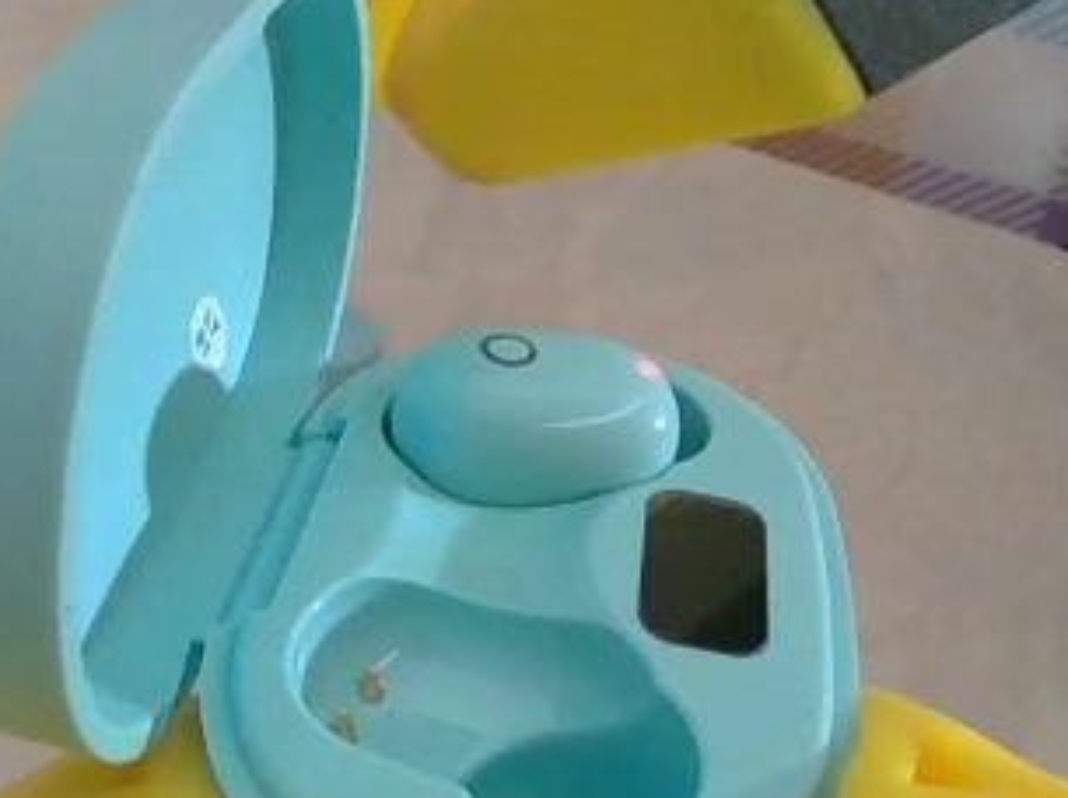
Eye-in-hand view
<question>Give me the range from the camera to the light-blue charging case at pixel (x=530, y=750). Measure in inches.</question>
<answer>3.2 inches</answer>
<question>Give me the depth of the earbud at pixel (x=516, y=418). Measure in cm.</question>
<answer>9.5 centimeters</answer>
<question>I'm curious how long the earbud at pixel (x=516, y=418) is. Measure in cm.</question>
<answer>2.1 centimeters</answer>
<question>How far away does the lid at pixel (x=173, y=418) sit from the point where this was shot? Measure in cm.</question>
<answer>9.4 centimeters</answer>
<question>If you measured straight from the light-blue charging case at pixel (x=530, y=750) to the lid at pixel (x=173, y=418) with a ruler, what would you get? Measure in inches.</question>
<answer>1.3 inches</answer>
